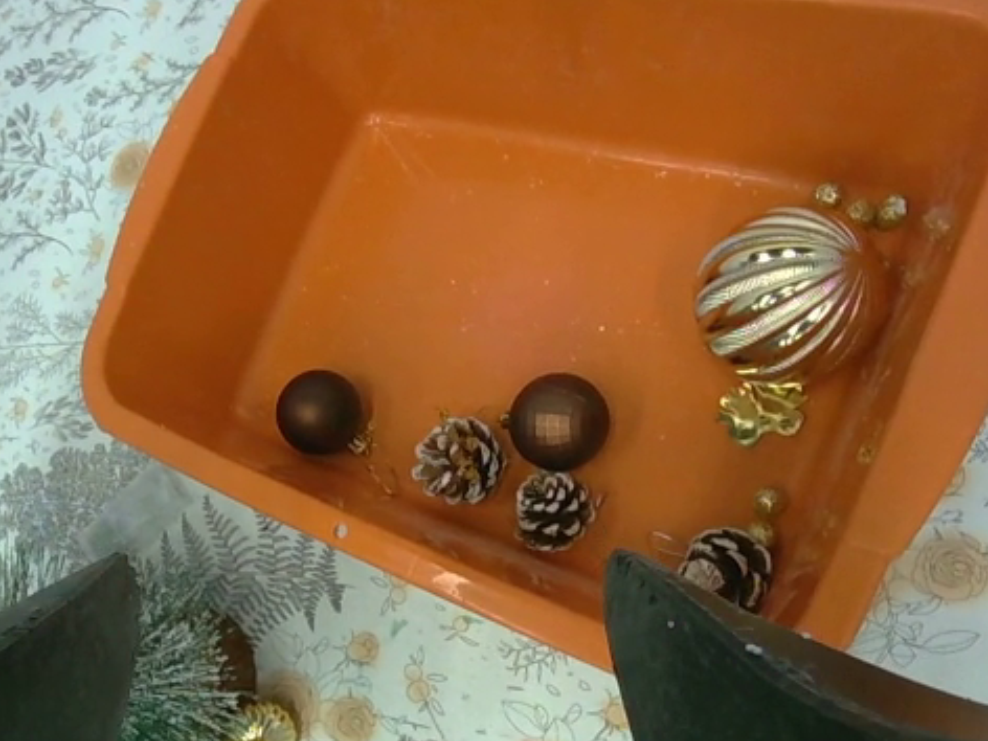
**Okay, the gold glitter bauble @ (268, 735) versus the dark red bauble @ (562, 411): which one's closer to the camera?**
It looks like the dark red bauble is nearer.

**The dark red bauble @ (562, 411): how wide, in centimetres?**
My estimate is 4.5 cm.

